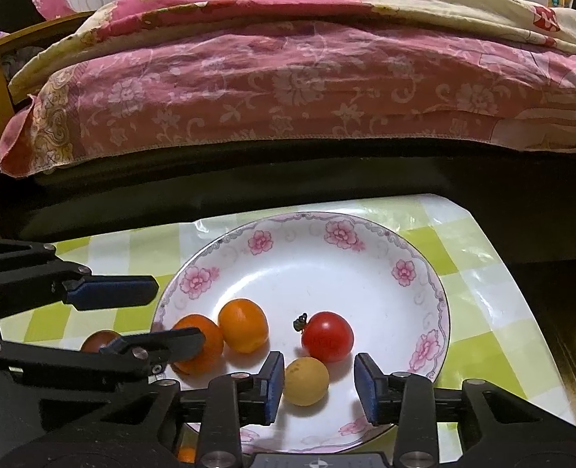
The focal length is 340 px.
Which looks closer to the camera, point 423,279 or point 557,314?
point 423,279

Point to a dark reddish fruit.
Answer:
[99, 340]

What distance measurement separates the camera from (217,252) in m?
0.253

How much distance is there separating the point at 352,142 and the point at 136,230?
0.739 feet

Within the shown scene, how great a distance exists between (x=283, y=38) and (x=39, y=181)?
0.329 m

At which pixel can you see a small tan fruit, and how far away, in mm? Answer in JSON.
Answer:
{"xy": [305, 381], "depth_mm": 164}

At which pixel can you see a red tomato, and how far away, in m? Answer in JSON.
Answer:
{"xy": [328, 337], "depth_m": 0.178}

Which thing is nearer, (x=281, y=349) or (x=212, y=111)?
(x=281, y=349)

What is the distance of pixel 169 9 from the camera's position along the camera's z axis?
26.9cm

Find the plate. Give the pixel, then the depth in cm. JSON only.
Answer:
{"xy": [411, 252], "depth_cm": 21.6}

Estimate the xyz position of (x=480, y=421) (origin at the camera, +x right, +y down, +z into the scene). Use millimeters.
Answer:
(42, 41, 58)

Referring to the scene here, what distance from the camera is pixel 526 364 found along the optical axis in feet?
0.541

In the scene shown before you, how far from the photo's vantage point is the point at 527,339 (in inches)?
7.06

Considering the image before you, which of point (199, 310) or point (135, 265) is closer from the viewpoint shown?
point (199, 310)

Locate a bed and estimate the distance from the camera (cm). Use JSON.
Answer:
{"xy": [300, 93], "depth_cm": 27.7}

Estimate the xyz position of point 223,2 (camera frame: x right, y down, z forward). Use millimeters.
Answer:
(-67, -224, 265)

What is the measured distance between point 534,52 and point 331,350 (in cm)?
36.3

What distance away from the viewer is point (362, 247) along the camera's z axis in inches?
9.64

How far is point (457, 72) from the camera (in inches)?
10.00

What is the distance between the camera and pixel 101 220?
33.5cm

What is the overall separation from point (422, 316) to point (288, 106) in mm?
205

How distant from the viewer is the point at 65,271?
0.470 feet

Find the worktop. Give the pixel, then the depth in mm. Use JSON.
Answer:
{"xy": [478, 276], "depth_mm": 229}
